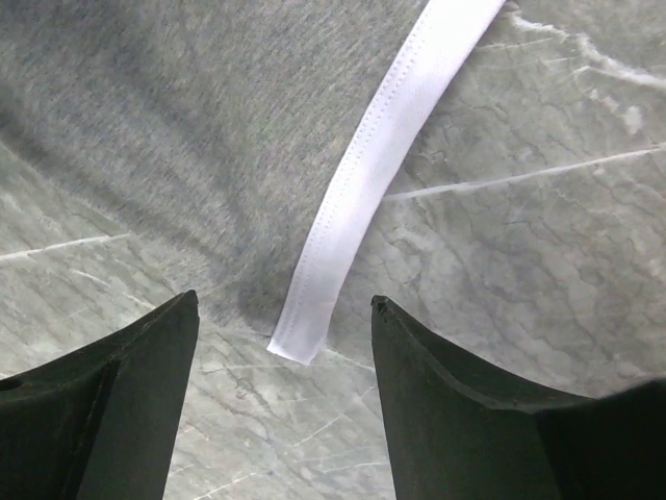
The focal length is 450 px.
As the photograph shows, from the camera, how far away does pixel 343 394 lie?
215mm

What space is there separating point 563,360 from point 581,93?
4.33 inches

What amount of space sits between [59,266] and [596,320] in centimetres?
23.1

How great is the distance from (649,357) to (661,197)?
0.071 m

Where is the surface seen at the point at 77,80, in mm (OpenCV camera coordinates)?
(-92, -61, 155)

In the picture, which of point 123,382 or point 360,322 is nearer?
point 123,382

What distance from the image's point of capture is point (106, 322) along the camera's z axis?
0.206 metres

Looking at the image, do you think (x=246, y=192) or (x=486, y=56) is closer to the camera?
(x=486, y=56)

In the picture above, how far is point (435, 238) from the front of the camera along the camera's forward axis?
17.8 cm

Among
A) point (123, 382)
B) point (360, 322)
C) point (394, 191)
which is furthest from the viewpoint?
point (360, 322)

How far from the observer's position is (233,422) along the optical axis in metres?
0.228

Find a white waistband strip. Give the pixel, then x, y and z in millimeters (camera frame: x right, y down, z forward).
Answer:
(370, 168), at (14, -30, 167)

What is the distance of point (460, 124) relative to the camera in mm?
159

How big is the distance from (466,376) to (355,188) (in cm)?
10.0

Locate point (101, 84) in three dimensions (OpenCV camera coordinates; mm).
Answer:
(-83, -59, 155)

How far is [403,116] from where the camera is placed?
6.23 inches

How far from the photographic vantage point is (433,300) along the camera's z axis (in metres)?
0.190

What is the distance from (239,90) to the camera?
15.7 centimetres
